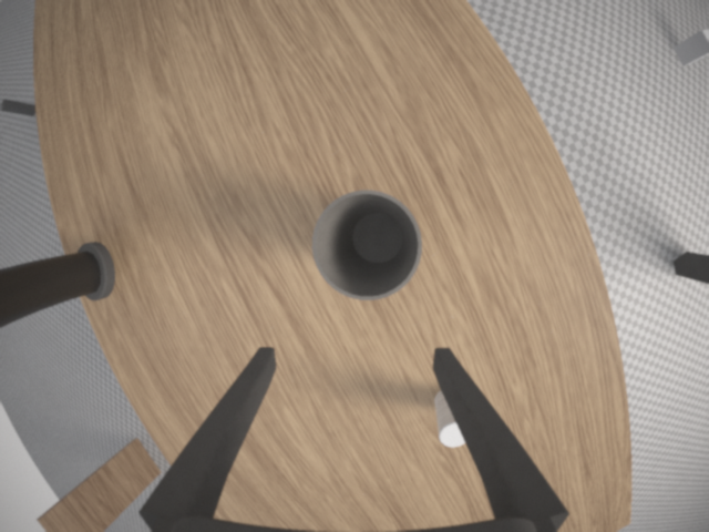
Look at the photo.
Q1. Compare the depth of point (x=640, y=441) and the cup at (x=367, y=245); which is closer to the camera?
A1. cup at (x=367, y=245)

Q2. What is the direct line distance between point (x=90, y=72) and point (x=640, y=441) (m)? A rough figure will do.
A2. 2.42

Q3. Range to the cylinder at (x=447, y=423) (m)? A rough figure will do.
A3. 0.30

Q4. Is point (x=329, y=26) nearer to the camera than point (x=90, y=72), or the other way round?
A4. point (x=329, y=26)

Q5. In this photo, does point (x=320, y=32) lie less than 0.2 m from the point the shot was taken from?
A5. No.

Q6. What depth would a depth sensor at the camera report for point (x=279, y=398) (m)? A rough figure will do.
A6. 0.40

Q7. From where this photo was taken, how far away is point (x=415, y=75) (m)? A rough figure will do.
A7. 0.32

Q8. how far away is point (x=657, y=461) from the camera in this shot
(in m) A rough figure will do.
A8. 1.15

